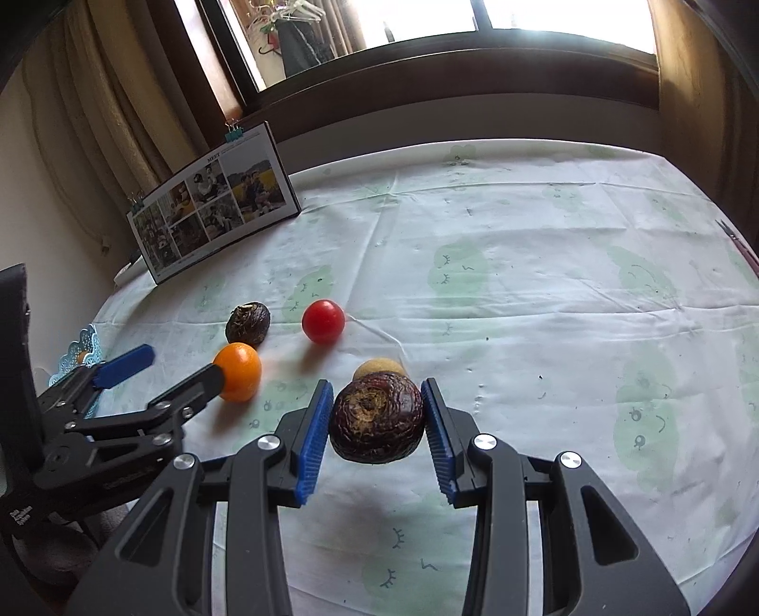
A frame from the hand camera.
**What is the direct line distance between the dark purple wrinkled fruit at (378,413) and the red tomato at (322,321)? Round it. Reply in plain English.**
Straight line: 10 centimeters.

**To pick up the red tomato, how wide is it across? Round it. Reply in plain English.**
I'd put it at 3 centimeters.

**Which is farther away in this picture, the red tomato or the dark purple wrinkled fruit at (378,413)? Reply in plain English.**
The red tomato is farther.

